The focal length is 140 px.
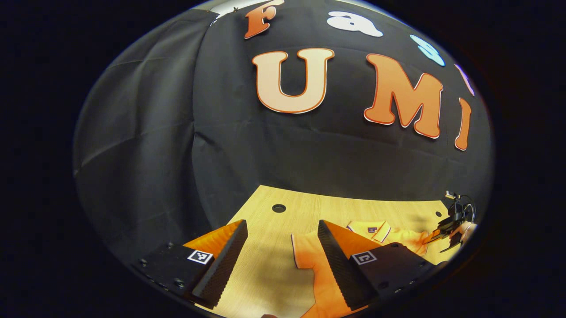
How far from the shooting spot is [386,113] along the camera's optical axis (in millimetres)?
367

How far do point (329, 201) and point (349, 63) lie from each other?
64.6cm

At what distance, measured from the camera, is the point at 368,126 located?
0.428 m

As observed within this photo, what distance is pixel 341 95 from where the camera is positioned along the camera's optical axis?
411 mm

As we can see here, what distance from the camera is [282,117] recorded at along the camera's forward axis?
53.2 centimetres

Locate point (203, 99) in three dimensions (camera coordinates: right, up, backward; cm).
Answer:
(-35.2, 31.8, -50.0)

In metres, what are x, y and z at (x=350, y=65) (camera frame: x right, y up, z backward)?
(0.237, 0.384, -0.337)

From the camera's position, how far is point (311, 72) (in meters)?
0.405

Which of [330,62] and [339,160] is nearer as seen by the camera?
[330,62]

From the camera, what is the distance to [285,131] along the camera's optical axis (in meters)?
0.555

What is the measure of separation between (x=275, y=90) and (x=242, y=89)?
0.493 feet

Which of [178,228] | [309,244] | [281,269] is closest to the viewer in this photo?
[281,269]

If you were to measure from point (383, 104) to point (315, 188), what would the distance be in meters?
0.491

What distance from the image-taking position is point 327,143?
1.691ft

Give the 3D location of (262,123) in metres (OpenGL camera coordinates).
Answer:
(-0.084, 0.188, -0.574)

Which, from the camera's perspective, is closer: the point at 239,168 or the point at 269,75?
the point at 269,75

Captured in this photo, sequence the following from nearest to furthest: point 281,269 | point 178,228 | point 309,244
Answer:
point 281,269
point 309,244
point 178,228

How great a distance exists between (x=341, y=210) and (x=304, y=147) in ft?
1.104

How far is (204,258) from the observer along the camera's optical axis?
0.061 metres

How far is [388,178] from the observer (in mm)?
482

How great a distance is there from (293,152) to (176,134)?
0.519 meters

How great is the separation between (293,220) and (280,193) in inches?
7.39

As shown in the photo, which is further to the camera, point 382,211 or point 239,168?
point 239,168
